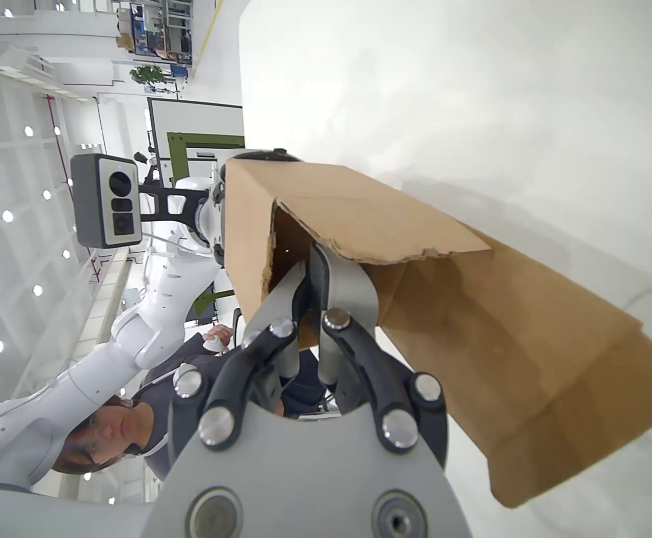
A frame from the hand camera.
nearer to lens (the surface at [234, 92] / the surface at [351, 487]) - the surface at [351, 487]
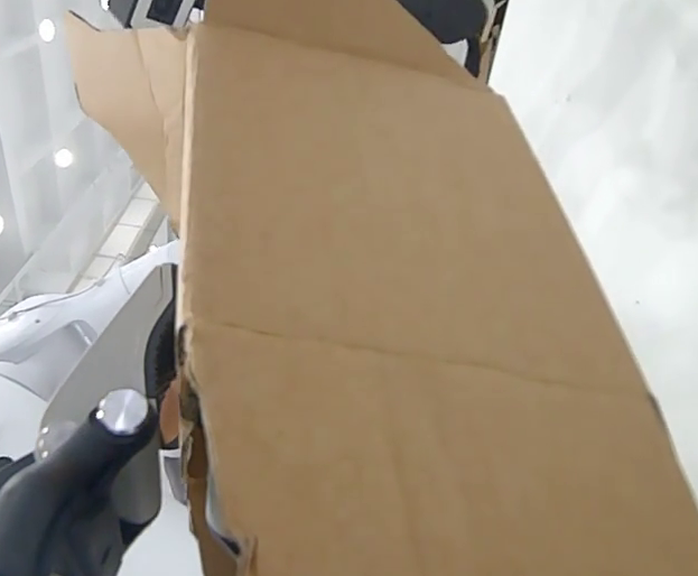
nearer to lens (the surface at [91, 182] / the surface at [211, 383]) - the surface at [211, 383]
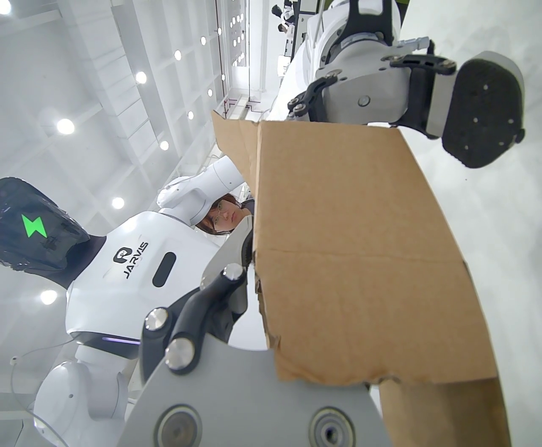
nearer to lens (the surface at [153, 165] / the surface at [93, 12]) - the surface at [93, 12]
